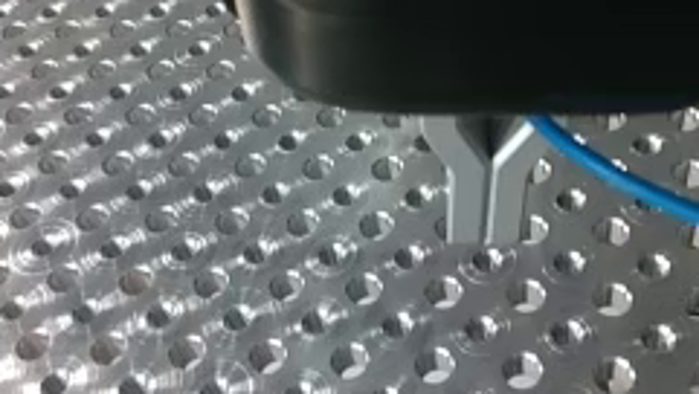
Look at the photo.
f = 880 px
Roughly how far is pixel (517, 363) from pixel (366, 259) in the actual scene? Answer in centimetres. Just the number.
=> 4.8
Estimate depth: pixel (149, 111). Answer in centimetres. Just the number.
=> 27.7
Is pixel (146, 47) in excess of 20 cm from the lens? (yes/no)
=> yes
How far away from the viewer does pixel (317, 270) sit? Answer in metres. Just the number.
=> 0.226
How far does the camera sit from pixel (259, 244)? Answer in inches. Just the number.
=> 9.2
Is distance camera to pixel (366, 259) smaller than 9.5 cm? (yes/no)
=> no
